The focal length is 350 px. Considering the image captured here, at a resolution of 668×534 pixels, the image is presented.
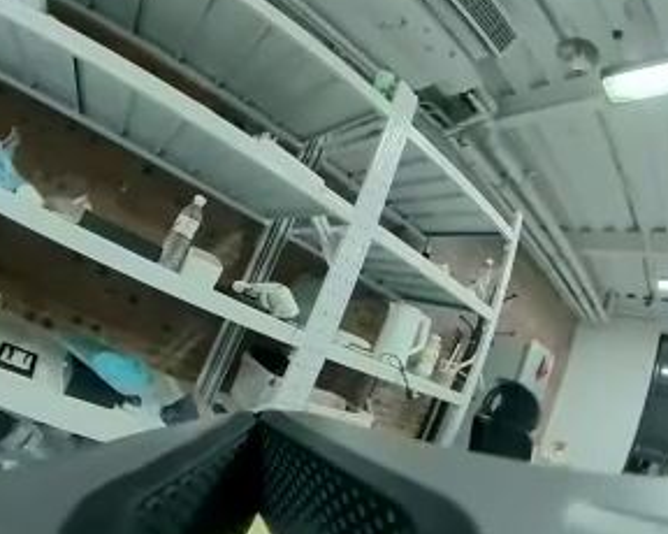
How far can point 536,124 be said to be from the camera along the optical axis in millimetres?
2295

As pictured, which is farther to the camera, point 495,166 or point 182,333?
point 495,166

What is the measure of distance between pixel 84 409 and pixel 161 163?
0.948 metres

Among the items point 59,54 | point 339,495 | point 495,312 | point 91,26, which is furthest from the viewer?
point 495,312

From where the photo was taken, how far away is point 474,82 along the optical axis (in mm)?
1723

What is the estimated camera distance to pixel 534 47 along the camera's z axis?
172.5cm

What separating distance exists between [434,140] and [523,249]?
1.652 meters

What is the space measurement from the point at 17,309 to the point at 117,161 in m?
0.713

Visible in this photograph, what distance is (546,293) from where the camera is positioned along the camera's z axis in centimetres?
377.0

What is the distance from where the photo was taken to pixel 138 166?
3.965 feet

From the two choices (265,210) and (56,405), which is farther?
(265,210)

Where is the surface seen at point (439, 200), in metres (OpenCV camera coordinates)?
(0.513, -0.310, 1.697)

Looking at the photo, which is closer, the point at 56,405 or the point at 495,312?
the point at 56,405

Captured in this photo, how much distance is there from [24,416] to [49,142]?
1.051 meters

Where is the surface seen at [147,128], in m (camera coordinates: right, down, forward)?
(-0.612, -0.467, 1.001)

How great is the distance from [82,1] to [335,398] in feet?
6.302

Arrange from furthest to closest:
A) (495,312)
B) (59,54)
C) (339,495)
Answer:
1. (495,312)
2. (59,54)
3. (339,495)

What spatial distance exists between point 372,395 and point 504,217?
5.796 ft

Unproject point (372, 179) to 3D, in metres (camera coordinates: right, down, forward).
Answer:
(0.130, -0.281, 1.144)

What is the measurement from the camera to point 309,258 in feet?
5.709

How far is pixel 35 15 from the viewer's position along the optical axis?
48.9cm

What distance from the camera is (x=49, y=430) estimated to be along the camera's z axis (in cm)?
90.9

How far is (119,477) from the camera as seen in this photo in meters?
0.062
